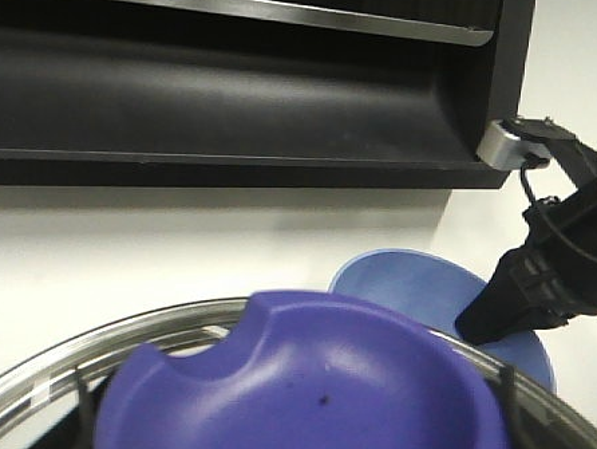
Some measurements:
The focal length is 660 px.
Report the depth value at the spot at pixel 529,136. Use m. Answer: It's about 0.362 metres away.
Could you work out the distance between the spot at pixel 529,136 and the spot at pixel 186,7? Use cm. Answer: That's roughly 23.1 centimetres.
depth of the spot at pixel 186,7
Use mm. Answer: 433 millimetres, roughly.
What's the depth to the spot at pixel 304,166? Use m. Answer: Its depth is about 0.487 metres.
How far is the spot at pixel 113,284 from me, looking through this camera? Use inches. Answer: Maybe 20.1 inches.
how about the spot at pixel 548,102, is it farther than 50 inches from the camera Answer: No.
